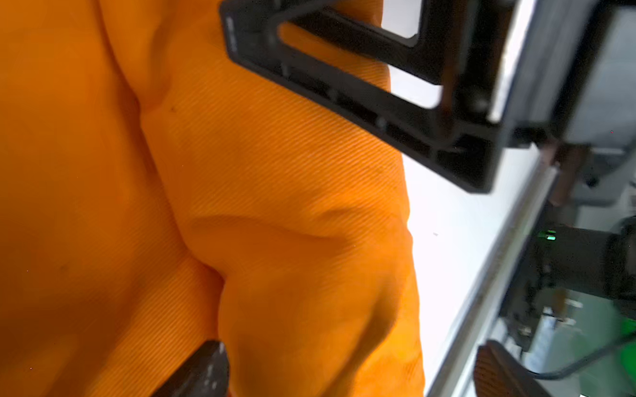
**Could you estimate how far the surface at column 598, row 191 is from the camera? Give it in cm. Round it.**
Roughly 7 cm

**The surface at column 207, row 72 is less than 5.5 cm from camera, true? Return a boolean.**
False

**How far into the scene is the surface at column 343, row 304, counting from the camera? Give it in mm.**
Roughly 103 mm

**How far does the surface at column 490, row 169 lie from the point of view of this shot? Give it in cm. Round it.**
Roughly 7 cm

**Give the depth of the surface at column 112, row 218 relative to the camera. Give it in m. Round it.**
Roughly 0.13 m

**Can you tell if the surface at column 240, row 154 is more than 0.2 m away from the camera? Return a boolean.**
False

